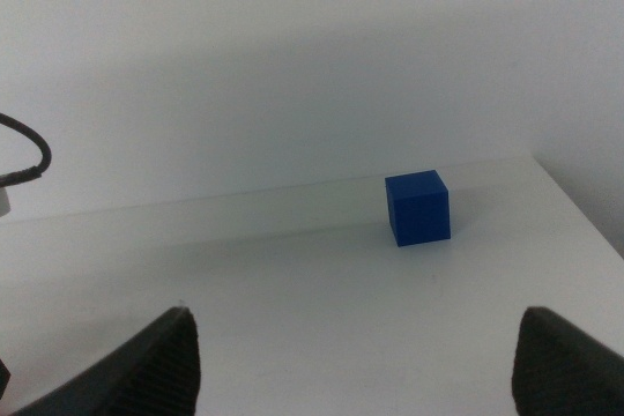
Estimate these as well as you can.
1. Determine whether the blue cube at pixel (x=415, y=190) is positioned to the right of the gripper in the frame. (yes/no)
yes
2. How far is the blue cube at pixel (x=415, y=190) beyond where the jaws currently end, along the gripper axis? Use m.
~0.348 m
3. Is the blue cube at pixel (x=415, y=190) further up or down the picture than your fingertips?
up
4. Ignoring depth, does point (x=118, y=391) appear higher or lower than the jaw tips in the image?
lower
